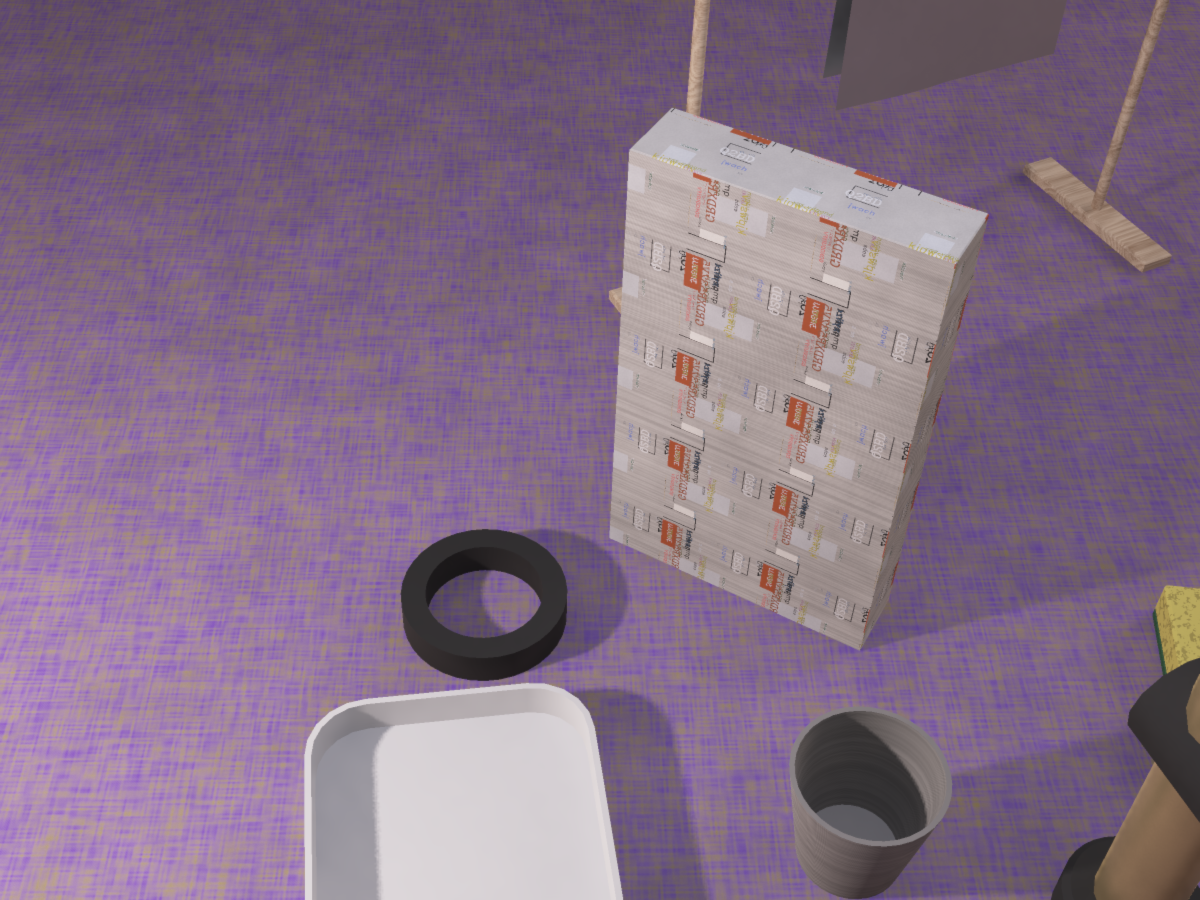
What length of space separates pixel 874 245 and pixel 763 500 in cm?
21.7

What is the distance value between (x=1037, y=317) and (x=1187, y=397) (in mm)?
134

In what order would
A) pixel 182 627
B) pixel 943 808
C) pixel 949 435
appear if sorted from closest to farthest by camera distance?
pixel 943 808 < pixel 182 627 < pixel 949 435

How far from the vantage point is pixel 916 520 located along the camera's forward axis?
1.065m

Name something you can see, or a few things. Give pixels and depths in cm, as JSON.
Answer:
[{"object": "box", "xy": [780, 367], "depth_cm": 86.1}]

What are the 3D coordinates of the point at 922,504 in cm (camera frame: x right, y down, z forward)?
(23.0, 3.9, 107.6)

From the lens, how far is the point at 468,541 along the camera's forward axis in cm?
100.7

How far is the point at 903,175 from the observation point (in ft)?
4.473

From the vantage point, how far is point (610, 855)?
2.758ft

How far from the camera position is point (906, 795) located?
2.838ft

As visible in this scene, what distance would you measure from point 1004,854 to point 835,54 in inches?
21.77

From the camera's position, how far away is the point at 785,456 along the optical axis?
0.904 metres

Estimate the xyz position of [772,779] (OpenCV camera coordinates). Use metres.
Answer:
(0.104, 0.199, 0.912)

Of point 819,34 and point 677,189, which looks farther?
point 819,34

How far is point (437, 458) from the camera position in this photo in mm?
1094

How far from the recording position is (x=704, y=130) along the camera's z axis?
32.79 inches

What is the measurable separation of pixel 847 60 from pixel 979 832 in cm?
52.4

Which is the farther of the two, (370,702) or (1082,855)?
(370,702)
